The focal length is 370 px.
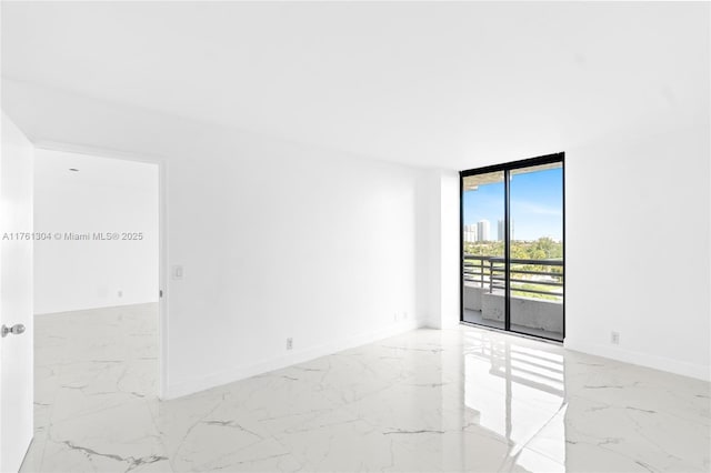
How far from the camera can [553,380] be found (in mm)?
3455

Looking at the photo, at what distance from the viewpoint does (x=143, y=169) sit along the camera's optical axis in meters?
5.33

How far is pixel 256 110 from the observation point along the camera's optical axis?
2.96 meters

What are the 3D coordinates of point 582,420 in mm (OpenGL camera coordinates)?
(1674, -1354, -2693)

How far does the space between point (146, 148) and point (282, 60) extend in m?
1.53

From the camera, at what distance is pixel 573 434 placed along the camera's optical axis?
251 cm

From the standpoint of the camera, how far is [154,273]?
7.54 meters

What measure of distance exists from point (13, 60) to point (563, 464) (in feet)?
13.2

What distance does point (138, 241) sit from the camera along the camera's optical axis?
7.41m

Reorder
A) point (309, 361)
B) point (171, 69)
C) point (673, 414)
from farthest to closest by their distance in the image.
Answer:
point (309, 361), point (673, 414), point (171, 69)

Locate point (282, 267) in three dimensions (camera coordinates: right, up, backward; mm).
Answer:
(-760, -319, -3816)

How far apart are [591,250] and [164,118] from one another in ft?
15.0

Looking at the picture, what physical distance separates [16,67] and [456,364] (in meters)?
4.27

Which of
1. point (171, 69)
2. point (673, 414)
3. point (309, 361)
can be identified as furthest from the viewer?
point (309, 361)

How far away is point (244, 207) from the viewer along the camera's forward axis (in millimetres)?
3508

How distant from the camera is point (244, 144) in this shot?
351cm

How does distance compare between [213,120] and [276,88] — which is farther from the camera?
[213,120]

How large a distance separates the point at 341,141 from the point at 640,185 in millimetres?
3163

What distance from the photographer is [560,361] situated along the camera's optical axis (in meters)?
3.96

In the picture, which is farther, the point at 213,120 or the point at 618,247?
the point at 618,247

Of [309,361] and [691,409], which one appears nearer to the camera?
[691,409]

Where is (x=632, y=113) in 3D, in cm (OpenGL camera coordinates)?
(231, 102, -305)

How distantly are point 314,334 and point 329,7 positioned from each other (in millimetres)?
3263
